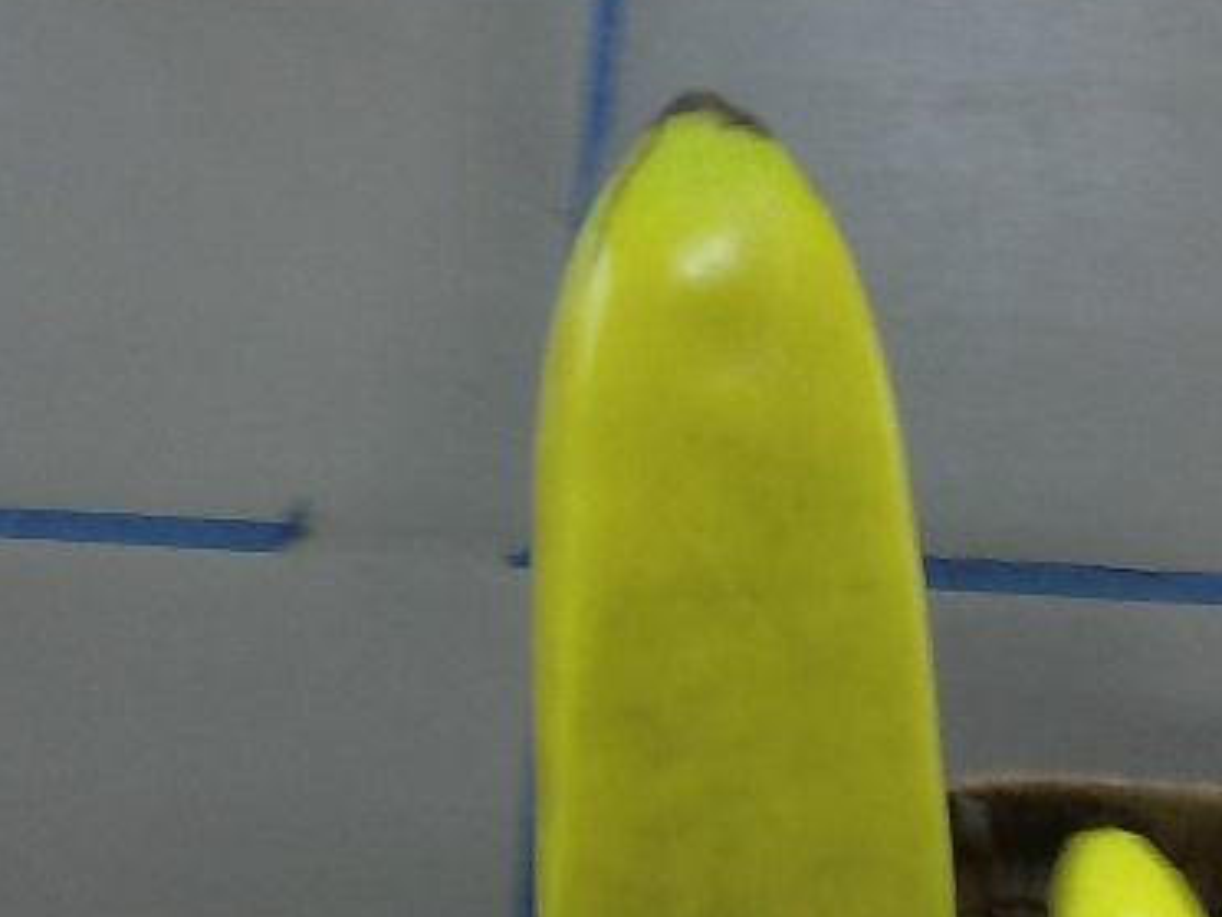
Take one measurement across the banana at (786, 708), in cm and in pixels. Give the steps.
True span ≈ 3.4 cm
Opposite edges: (537, 710), (934, 707)
Span in the image = √((934 - 537)² + (710 - 707)²) = 397 px
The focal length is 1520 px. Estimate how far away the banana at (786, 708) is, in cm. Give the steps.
Distance from the camera = focal length · true span / span in the image = 1520 · 3.4 / 397 = 13.0 cm
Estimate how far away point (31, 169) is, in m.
0.530
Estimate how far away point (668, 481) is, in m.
0.127
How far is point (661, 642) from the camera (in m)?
0.125
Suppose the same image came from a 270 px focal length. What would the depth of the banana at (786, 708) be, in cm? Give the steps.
Distance from the camera = focal length · true span / span in the image = 270 · 3.4 / 397 = 2.3 cm
